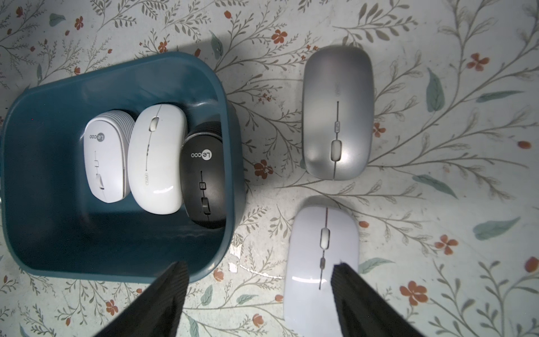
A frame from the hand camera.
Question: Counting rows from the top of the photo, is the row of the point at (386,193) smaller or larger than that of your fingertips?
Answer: smaller

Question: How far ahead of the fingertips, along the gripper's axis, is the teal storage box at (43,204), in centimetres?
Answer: around 10.1 cm

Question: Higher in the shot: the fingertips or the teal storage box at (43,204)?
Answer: the teal storage box at (43,204)

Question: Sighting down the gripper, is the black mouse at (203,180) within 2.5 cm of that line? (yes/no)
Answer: no

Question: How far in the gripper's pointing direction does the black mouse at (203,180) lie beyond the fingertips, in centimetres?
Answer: around 8.4 cm

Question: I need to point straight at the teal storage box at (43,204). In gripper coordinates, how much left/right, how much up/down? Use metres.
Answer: left 0.238 m, down 0.040 m

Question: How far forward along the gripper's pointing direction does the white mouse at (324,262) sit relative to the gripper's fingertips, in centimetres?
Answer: around 4.3 cm

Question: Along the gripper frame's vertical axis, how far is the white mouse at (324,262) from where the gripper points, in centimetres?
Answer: down 4.7 cm

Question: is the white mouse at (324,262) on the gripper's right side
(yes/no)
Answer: yes

